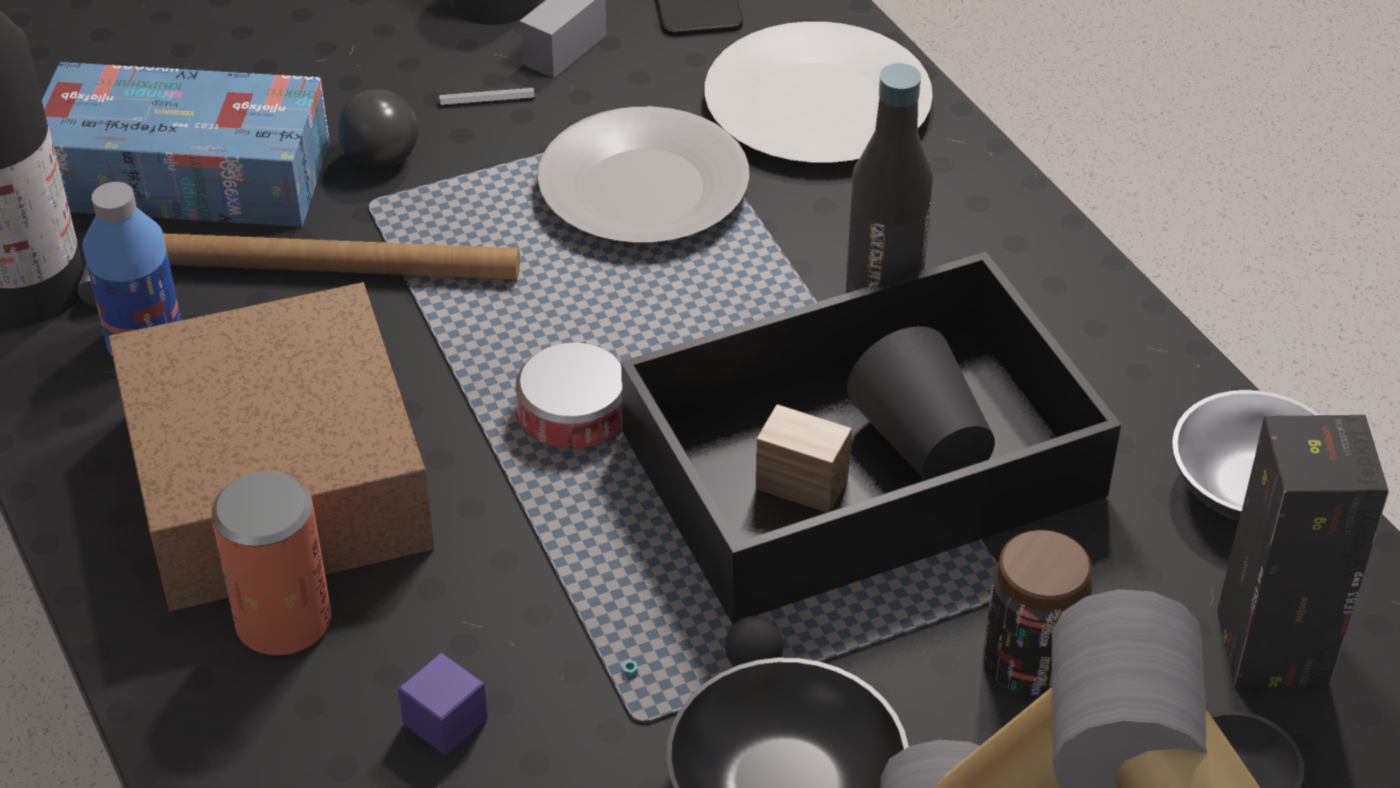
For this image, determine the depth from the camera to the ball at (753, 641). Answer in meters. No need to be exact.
1.6
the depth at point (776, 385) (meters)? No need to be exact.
1.8
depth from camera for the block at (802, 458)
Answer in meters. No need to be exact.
1.7
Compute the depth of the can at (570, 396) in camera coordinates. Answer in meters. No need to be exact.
1.7
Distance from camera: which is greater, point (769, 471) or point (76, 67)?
point (76, 67)
